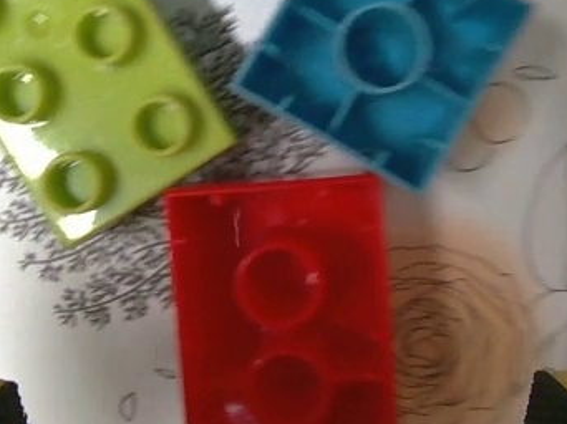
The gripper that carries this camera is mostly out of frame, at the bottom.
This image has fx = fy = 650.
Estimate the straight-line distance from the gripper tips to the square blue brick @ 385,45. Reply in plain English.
Distance from the fingertips to the square blue brick @ 385,45: 5.6 cm.

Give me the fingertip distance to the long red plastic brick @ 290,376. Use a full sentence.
The long red plastic brick @ 290,376 sits 0.6 cm from the gripper's fingertips.

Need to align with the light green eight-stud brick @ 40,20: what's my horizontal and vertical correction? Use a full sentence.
In its own frame, the gripper should go toward the light green eight-stud brick @ 40,20 by 3.6 cm left and 4.9 cm up.

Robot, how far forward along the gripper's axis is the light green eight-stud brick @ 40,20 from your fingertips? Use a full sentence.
The gripper's remaining advance to be level with the light green eight-stud brick @ 40,20 is 3.0 cm.

